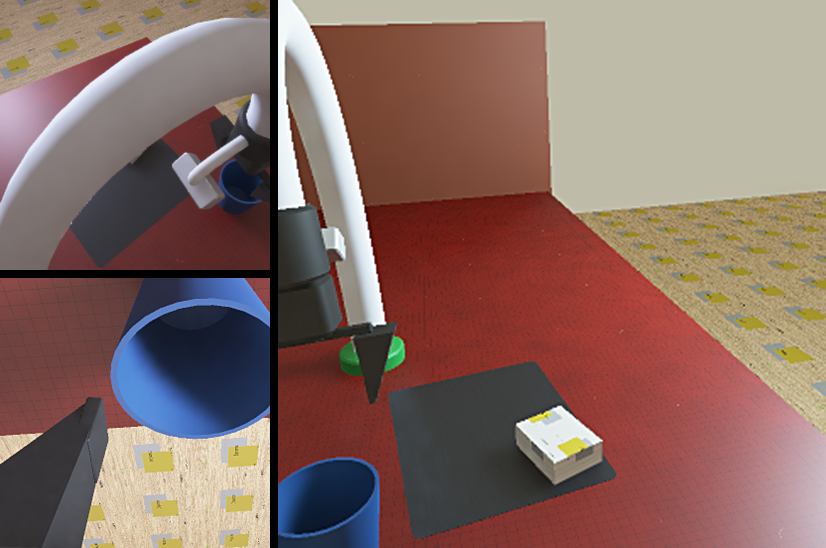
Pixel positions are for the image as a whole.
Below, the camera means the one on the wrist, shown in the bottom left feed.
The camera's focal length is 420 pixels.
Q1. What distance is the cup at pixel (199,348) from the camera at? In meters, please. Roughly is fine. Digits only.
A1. 0.26

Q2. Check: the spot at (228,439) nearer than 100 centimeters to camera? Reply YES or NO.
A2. NO

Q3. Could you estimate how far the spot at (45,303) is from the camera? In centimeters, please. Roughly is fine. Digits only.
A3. 26

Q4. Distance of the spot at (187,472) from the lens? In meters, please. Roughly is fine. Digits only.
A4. 1.84

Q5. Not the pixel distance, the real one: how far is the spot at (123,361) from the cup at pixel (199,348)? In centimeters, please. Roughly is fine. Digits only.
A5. 7

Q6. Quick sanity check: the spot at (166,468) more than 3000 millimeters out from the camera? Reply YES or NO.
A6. NO

